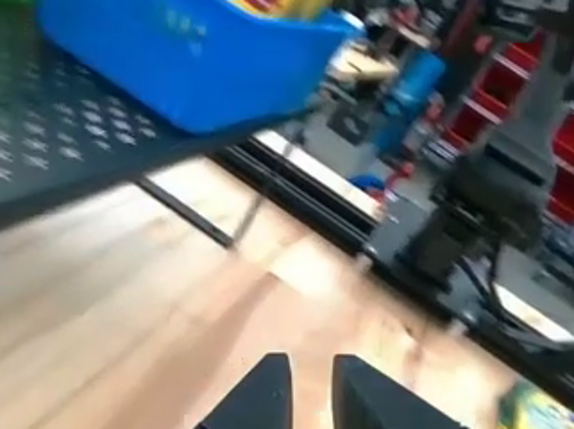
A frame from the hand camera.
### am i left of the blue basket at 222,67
no

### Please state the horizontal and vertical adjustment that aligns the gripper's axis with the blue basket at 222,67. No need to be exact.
left 3 cm, up 6 cm

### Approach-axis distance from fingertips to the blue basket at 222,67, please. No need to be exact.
approx. 14 cm

